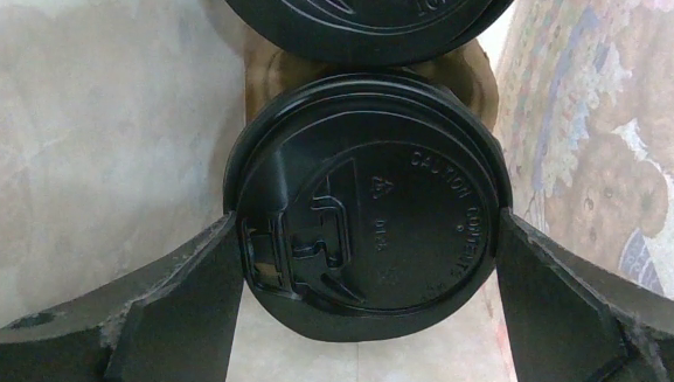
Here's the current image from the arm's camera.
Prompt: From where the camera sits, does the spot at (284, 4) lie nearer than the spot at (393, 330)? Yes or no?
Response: Yes.

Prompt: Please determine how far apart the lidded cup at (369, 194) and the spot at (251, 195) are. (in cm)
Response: ~3.2 centimetres.

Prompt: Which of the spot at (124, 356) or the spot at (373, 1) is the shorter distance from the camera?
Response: The spot at (124, 356).

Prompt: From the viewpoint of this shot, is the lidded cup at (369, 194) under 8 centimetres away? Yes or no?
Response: No.

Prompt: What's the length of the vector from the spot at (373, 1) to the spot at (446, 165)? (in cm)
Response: ~4.7 centimetres.

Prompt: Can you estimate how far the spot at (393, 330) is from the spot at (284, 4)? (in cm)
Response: ~9.9 centimetres.

